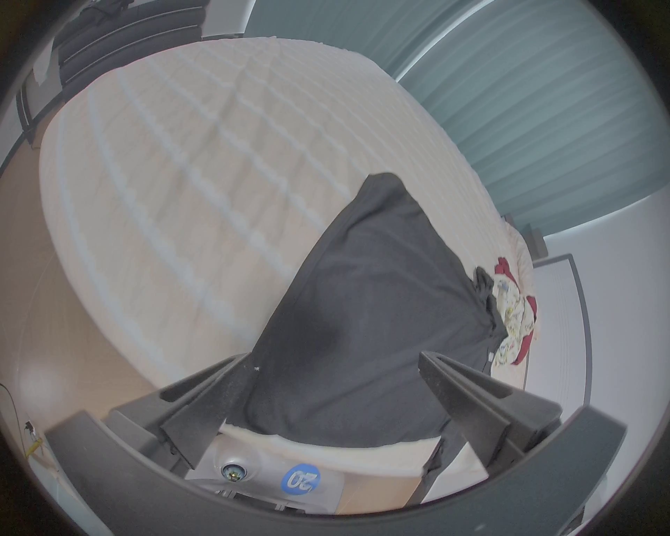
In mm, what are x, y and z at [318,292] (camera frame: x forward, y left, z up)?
(200, 18, -27)

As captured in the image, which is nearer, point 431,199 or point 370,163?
point 370,163

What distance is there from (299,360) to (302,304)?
0.058m

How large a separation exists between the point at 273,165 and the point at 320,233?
0.372ft

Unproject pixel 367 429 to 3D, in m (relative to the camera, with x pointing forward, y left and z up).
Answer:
(0.184, -0.043, -0.208)

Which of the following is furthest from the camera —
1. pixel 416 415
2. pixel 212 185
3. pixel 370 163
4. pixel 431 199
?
pixel 431 199

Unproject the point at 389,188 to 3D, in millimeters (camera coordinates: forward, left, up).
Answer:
(290, -94, 136)

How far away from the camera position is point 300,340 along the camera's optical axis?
0.574ft

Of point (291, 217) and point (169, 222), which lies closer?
point (169, 222)

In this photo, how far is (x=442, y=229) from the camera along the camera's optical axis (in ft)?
1.304

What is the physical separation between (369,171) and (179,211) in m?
0.304

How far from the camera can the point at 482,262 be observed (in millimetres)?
501

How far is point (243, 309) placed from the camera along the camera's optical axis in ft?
0.529

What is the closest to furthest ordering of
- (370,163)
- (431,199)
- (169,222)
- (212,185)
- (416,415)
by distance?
(169,222), (212,185), (416,415), (370,163), (431,199)

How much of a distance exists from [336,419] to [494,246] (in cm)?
91.4

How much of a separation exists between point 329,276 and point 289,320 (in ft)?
0.225

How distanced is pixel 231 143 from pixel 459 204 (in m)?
0.648

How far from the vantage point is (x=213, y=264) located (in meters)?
0.157

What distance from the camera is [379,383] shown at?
0.208 metres

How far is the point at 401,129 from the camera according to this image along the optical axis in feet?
1.511

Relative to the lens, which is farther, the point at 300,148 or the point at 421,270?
the point at 421,270

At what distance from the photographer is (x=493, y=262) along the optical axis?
581mm

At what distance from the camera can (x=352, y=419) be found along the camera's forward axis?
179 millimetres
